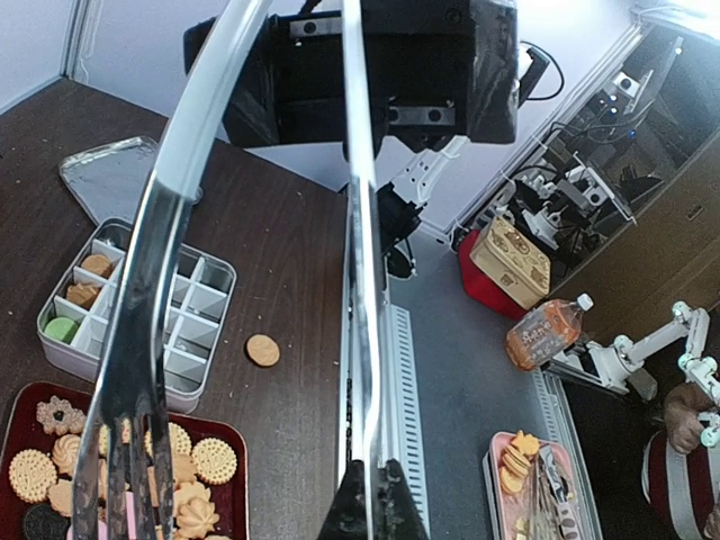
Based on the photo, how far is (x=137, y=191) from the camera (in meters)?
0.49

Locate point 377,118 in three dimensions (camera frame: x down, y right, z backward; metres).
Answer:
(-0.074, 0.003, -0.161)

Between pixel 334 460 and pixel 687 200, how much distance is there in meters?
2.89

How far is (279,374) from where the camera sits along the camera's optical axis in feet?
1.47

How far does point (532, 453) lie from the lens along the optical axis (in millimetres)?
528

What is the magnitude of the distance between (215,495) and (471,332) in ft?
1.82

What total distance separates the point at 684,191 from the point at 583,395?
2.31 m

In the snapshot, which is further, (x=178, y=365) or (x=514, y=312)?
(x=514, y=312)

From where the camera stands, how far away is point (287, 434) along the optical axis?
40.2 centimetres

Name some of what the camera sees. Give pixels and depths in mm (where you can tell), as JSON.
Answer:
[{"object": "lid", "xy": [113, 174], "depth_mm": 480}, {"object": "box", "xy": [170, 305]}]

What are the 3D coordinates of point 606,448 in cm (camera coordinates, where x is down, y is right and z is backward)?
(40.2, 57.3, -73.5)

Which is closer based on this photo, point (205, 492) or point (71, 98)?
point (205, 492)

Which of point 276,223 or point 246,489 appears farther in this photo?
point 276,223

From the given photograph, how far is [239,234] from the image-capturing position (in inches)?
22.00

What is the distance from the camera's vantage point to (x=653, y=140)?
255.7 cm

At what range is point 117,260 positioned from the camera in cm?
36.6

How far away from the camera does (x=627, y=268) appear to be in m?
2.41

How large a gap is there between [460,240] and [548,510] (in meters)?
0.64
